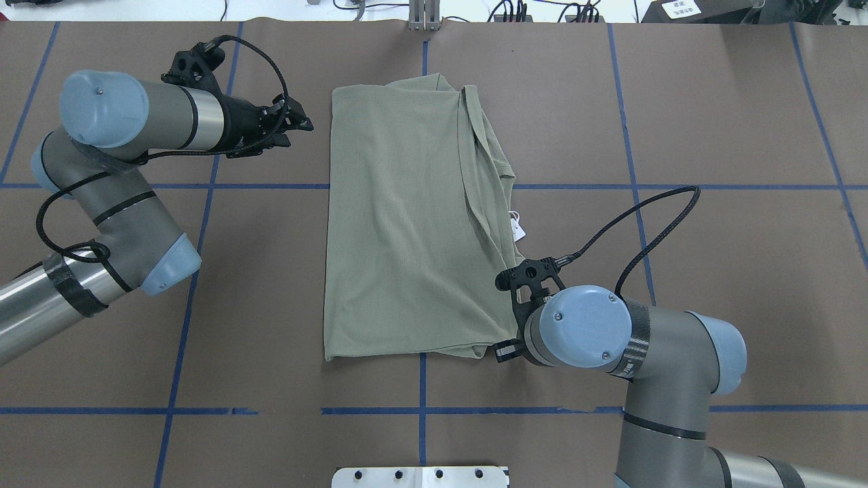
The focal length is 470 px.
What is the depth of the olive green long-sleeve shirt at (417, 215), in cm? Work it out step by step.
Physical size ≈ 33.7 cm
Endpoints: (325, 215), (509, 215)
Size in pixels = 509 − 325 = 184 px
Distance from the camera = focal length × physical size ÷ size in pixels = 470 × 33.7 ÷ 184 = 86.1 cm
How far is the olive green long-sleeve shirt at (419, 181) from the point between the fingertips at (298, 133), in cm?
23.4
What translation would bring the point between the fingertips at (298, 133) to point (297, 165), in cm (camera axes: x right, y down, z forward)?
-4.2, 3.1, 13.5
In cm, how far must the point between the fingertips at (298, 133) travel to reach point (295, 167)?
14.5
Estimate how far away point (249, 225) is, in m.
0.87
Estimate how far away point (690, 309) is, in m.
0.82
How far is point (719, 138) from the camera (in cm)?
94.1
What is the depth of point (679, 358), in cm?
45.0
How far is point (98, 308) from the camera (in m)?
0.55
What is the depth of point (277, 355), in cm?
78.7
